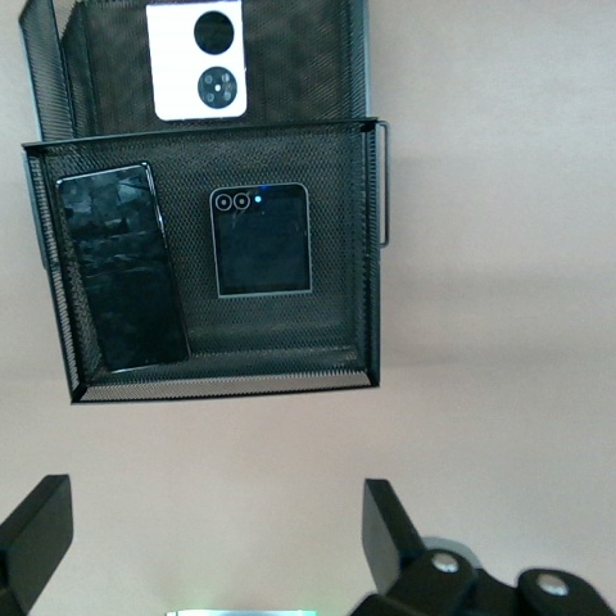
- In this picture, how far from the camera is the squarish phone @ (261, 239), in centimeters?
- 37.3 centimetres
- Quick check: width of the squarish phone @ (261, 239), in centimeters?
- 7.0 centimetres
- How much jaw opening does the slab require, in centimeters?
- 7.0 centimetres
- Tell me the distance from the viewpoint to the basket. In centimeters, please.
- 35.6 centimetres
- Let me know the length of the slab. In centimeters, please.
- 15.3 centimetres
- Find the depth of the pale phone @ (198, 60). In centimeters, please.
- 39.0 centimetres
